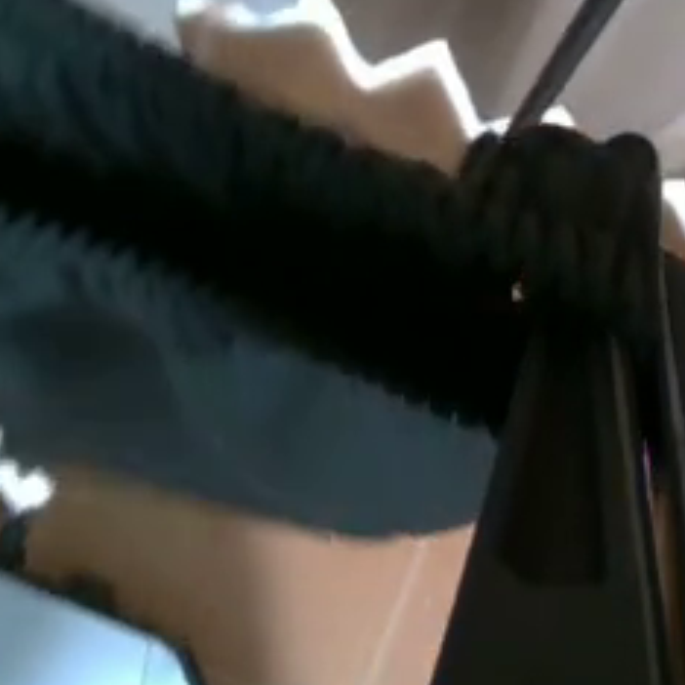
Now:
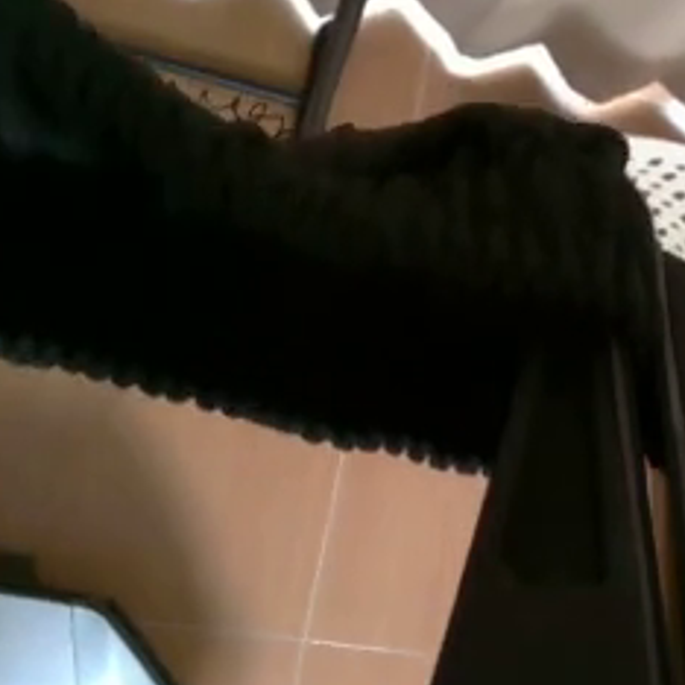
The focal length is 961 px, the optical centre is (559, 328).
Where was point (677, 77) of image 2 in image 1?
out of view
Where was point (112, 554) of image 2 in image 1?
[189, 598]
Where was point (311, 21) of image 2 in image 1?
[472, 128]
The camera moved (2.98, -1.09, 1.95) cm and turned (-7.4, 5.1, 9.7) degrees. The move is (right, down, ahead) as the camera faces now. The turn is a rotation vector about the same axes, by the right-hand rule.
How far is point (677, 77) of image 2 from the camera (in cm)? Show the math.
Match in image 1: out of view, so can't triangulate
Estimated depth ≈ 131.9 cm
